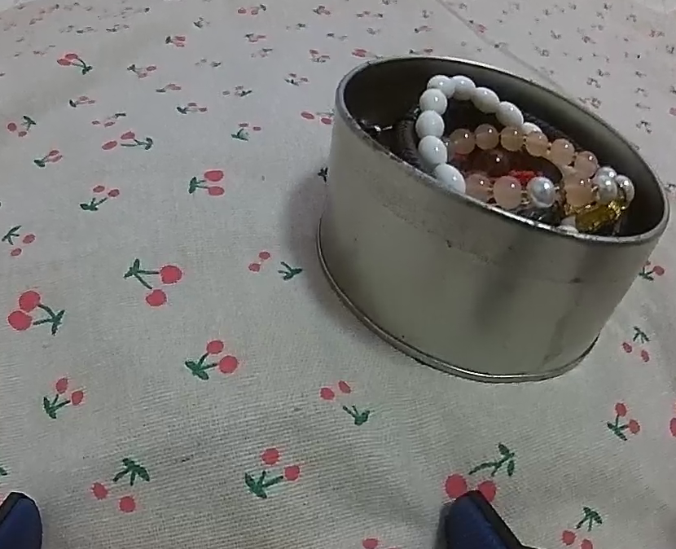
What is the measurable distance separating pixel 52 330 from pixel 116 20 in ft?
0.851

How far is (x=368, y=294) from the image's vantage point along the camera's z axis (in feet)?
0.422

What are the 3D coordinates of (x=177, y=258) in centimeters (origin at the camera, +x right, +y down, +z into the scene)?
(-4.5, -0.5, 13.7)

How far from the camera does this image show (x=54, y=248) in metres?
0.136

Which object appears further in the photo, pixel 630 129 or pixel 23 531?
pixel 630 129

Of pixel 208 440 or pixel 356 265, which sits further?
pixel 356 265

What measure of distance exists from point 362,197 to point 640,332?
0.100 metres

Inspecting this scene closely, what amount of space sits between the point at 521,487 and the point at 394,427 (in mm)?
34

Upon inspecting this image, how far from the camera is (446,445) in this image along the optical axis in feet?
0.359

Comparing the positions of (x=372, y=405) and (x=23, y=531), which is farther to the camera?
(x=372, y=405)

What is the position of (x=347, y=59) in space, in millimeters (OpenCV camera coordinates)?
(9, -119, 259)

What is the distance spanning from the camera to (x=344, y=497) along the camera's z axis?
0.098 metres

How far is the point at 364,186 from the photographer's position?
0.379ft

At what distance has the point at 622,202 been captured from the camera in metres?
0.115

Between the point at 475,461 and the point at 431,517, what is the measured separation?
0.71 inches

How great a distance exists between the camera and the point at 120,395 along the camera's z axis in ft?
0.353

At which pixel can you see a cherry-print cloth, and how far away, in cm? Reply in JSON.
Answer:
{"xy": [164, 251], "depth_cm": 13.8}

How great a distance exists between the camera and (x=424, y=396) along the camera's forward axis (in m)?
0.118
